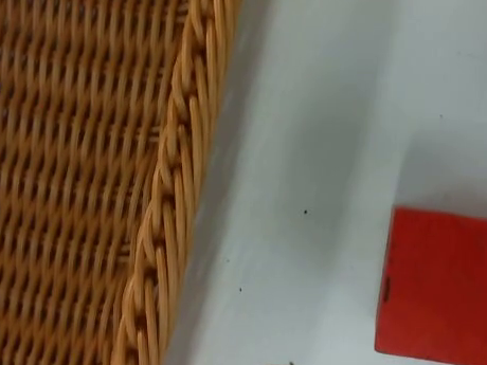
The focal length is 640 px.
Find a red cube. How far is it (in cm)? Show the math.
Pixel: (460, 289)
Opposite edges: (447, 363), (471, 217)
Apparent size = sqrt((471 - 447)^2 + (363 - 217)^2) = 148 px
Actual size ≈ 4.8 cm
Depth = focal length * actual size / apparent size = 640 * 4.8 / 148 = 20.8 cm
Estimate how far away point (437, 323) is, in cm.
21.0
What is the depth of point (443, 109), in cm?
25.6
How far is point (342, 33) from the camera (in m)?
0.258
